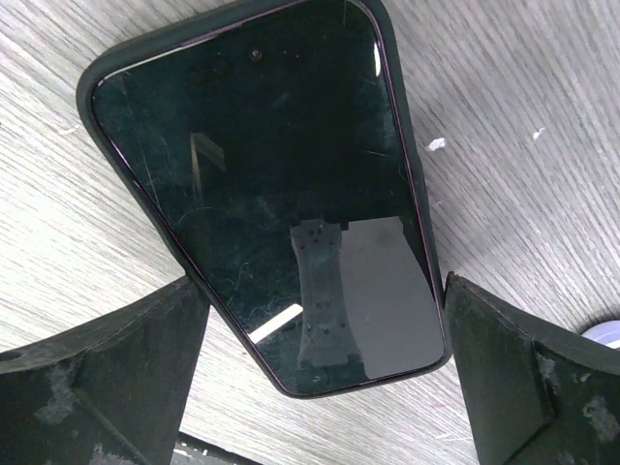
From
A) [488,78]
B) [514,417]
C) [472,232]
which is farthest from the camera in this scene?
[472,232]

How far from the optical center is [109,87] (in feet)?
0.318

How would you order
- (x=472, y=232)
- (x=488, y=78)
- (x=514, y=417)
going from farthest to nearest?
(x=472, y=232) → (x=488, y=78) → (x=514, y=417)

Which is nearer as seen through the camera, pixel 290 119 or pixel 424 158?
pixel 290 119

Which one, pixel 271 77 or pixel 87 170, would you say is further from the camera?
pixel 87 170

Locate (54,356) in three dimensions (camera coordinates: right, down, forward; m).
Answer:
(-0.044, 0.022, 0.074)

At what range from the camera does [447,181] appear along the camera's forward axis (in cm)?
12.8

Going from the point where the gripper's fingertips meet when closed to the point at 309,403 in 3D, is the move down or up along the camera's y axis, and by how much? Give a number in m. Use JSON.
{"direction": "down", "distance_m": 0.068}

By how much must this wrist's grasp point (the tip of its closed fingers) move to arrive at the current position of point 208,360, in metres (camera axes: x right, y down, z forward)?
(-0.049, 0.039, 0.035)

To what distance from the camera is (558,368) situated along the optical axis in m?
0.070

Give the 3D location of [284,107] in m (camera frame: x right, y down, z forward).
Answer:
(-0.006, -0.030, 0.100)

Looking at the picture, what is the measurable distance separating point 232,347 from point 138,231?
0.221 ft

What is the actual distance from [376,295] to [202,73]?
8.7 centimetres

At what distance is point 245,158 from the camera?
0.108 m

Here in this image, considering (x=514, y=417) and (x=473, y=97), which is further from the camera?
(x=473, y=97)

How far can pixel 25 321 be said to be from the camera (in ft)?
0.546

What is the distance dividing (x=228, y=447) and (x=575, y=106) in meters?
0.233

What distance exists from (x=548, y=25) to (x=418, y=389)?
0.165 m

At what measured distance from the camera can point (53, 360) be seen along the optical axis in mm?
71

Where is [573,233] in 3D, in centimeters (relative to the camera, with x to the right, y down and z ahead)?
(9.3, 0.0, 14.2)

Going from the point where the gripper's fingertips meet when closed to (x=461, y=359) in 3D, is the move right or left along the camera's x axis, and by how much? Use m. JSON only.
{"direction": "right", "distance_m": 0.041}

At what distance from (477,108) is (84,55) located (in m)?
0.102

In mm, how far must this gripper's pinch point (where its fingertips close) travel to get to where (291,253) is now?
26

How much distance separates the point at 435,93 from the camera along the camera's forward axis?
0.111 metres

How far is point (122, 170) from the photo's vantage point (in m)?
0.109

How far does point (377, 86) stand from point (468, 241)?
0.234 ft

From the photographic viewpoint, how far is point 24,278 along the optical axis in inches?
5.99
